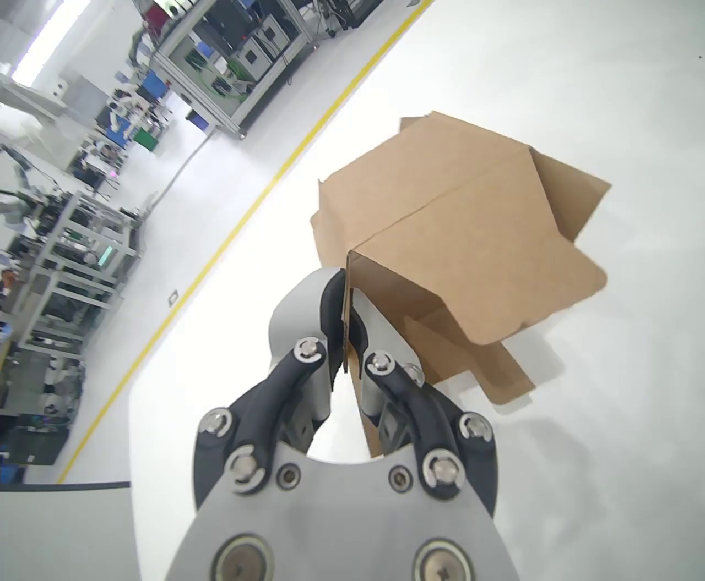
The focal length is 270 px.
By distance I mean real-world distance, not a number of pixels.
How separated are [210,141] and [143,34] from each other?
1650mm

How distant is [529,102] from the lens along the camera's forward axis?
20.7 centimetres

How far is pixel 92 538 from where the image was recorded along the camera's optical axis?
1.221ft

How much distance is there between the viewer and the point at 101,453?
1878mm

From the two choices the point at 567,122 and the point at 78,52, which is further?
the point at 78,52

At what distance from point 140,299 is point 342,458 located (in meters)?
3.05

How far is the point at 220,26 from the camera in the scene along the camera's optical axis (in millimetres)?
2349

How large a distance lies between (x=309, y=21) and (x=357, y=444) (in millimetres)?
3407

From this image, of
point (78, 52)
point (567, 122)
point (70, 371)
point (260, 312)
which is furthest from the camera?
point (78, 52)

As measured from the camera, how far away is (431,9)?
349 millimetres

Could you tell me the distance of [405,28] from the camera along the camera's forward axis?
5.490 feet

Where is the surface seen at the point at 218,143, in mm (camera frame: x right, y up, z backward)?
(-1409, 1680, -2879)

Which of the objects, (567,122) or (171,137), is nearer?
(567,122)

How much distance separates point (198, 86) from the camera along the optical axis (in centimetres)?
215.8

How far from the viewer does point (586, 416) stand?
119 mm

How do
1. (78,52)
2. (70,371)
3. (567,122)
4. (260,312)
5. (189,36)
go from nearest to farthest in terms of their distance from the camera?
(567,122) < (260,312) < (189,36) < (70,371) < (78,52)

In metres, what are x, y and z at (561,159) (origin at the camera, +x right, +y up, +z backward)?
(0.153, 0.094, -0.175)

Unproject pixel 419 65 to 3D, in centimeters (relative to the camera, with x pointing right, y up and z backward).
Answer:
(9.4, 28.4, -31.2)

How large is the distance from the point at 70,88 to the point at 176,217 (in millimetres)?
5183

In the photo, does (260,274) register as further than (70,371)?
No

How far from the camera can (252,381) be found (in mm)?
254

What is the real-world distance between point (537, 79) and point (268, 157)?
2155 mm

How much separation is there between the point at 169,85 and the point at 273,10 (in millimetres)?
1203
